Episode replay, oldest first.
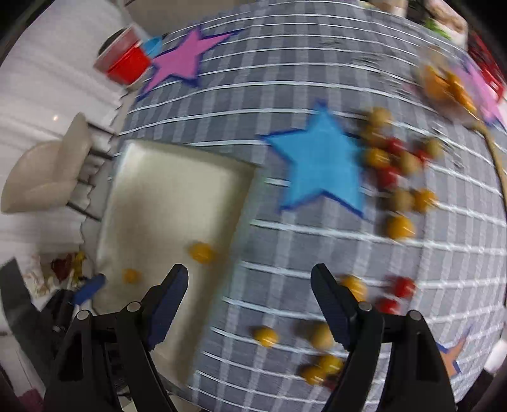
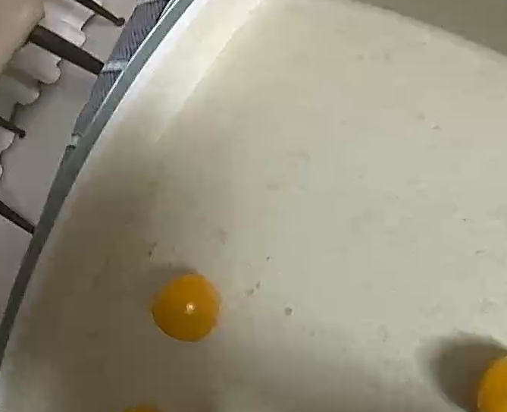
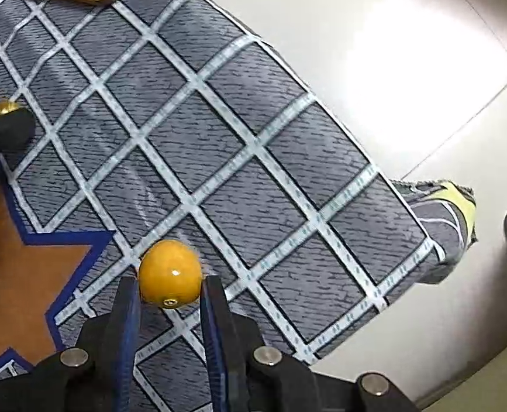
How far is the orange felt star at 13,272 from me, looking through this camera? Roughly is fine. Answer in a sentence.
The orange felt star at 13,272 has a depth from the camera of 7 in.

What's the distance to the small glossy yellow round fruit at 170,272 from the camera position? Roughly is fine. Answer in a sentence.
The camera is separated from the small glossy yellow round fruit at 170,272 by 4 in.

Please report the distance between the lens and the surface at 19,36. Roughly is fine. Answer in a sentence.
The camera's distance to the surface at 19,36 comes out to 7 in.

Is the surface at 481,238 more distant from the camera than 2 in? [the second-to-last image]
yes

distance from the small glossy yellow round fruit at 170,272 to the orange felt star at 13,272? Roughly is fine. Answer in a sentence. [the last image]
distance from the small glossy yellow round fruit at 170,272 to the orange felt star at 13,272 is roughly 5 in

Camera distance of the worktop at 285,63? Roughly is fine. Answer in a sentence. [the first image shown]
From the lens, the worktop at 285,63 is about 8 in away.

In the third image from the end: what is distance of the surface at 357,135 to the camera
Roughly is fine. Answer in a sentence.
The range from the camera to the surface at 357,135 is 7 in.

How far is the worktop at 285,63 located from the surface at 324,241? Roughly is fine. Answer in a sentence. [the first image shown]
A string stretched from the worktop at 285,63 to the surface at 324,241 would measure 9 in.

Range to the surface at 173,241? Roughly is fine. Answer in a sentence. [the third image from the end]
The photo places the surface at 173,241 at a depth of 9 in.

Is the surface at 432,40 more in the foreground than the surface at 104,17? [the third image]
no

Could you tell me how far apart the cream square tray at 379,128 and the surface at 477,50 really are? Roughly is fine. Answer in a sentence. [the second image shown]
The surface at 477,50 lies at a distance from the cream square tray at 379,128 of about 2 in.

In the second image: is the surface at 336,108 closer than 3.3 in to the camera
no

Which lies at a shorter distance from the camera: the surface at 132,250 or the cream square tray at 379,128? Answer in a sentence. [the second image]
Between the surface at 132,250 and the cream square tray at 379,128, the one closer to the camera is the cream square tray at 379,128.

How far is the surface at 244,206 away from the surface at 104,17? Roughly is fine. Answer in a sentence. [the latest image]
A string stretched from the surface at 244,206 to the surface at 104,17 would measure 5 in.

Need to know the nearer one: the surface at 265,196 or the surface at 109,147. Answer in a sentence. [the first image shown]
Of the surface at 265,196 and the surface at 109,147, the shallower in depth is the surface at 265,196.

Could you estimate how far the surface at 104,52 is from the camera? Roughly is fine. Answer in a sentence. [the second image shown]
The photo places the surface at 104,52 at a depth of 49 in.

